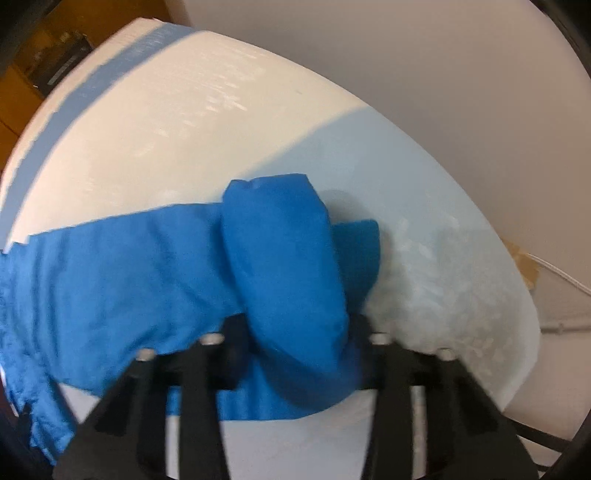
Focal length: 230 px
Which one is closer up, the surface at (x=375, y=413) or the surface at (x=338, y=162)?
a: the surface at (x=375, y=413) b: the surface at (x=338, y=162)
=> a: the surface at (x=375, y=413)
is the surface at (x=240, y=422) more distant from the lens than the surface at (x=247, y=112)
a: Yes b: No
=> b: No
Checking: how far is the surface at (x=154, y=90) from my camera right now?
a: 13.8 cm b: 27.2 cm c: 53.3 cm d: 104.6 cm
=> a: 13.8 cm
please estimate depth for the surface at (x=140, y=268)
a: 4.6 cm b: 9.8 cm
=> b: 9.8 cm
For this image, determine the depth of the surface at (x=136, y=235).
a: 6.9 cm b: 15.1 cm c: 10.2 cm d: 22.4 cm
=> c: 10.2 cm
